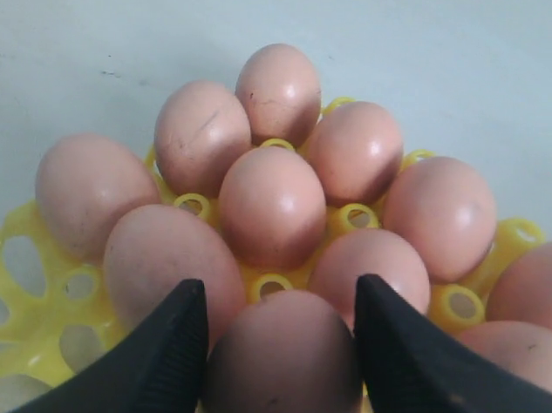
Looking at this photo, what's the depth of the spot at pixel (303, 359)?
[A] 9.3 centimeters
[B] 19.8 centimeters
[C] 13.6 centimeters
A
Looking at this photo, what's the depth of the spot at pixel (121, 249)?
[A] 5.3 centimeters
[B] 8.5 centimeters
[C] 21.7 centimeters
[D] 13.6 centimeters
D
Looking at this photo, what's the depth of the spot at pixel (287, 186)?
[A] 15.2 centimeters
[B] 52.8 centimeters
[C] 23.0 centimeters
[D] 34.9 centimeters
A
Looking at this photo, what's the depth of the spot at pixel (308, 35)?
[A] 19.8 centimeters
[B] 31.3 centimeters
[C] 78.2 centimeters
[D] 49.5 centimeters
B
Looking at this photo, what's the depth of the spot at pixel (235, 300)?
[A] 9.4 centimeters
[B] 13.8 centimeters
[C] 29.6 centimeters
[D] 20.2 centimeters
B
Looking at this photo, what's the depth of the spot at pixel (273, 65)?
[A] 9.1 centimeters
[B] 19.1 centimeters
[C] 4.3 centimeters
B
